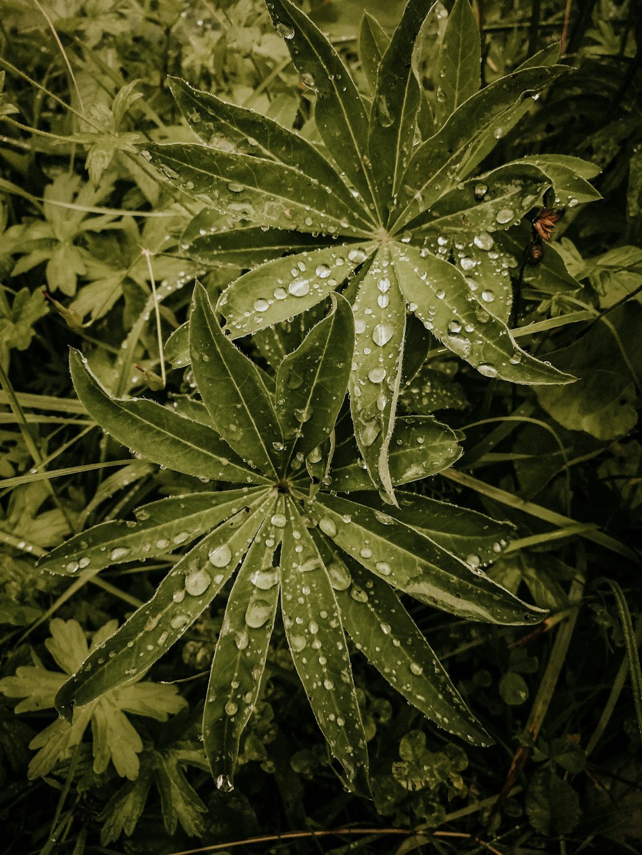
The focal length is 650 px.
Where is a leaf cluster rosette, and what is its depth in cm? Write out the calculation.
Pixel: (289, 541)
Endpoints: (76, 353), (474, 743)
Size in the image = sqrt((474 - 76)^2 + (743 - 353)^2) = 557 px
True size: about 15.9 cm
Distance = focal length * true size / size in the image = 650 * 15.9 / 557 = 18.6 cm
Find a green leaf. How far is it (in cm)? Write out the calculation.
Pixel: (322, 647)
Endpoints: (289, 503), (358, 786)
Size in the image = sqrt((358 - 289)^2 + (786 - 503)^2) = 291 px
True size: about 8.0 cm
Distance = focal length * true size / size in the image = 650 * 8.0 / 291 = 17.9 cm
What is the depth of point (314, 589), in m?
0.185
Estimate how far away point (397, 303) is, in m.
0.195
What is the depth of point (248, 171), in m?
0.197
